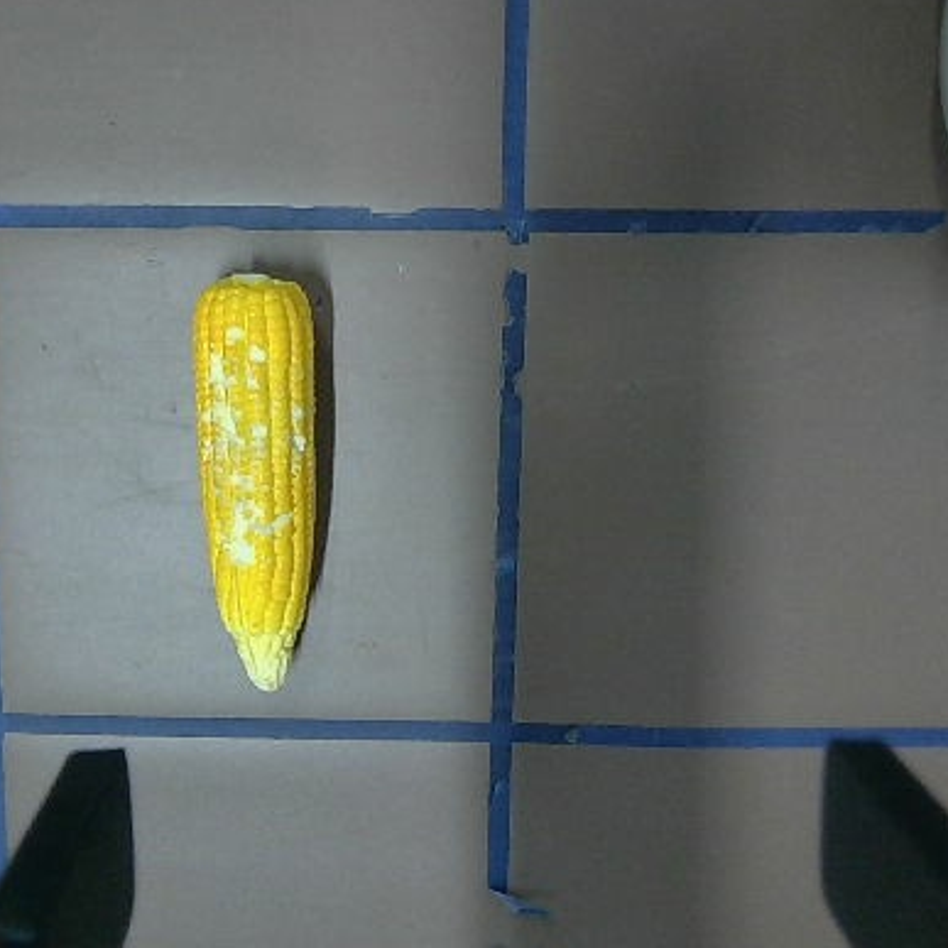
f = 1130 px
1. What would you say the width of the corn seen at (255, 317) is? Reply in plain English.
For the corn seen at (255, 317), the width is 48 millimeters.
2. Longest visible extent of the corn seen at (255, 317)? Reply in plain English.
The maximum extent of the corn seen at (255, 317) is roughly 185 millimeters.
